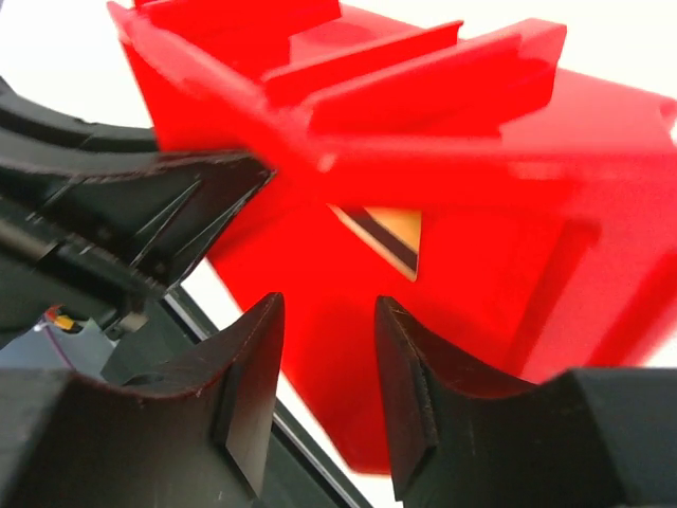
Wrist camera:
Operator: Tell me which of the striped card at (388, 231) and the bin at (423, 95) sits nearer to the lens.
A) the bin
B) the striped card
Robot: A)
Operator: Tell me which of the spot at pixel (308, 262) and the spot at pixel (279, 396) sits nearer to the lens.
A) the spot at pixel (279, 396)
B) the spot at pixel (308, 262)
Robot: B)
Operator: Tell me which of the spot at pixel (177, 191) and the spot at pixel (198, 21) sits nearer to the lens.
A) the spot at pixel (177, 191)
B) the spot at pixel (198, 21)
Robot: B)
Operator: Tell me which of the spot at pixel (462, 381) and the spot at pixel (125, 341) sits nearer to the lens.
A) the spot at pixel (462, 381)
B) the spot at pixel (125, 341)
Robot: A)
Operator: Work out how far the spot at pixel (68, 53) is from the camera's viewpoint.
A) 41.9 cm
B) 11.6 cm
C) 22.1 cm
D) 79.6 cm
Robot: A)
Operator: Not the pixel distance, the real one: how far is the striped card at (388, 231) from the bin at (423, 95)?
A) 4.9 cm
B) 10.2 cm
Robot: B)
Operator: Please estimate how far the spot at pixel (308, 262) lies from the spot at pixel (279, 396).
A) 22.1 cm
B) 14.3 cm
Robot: A)
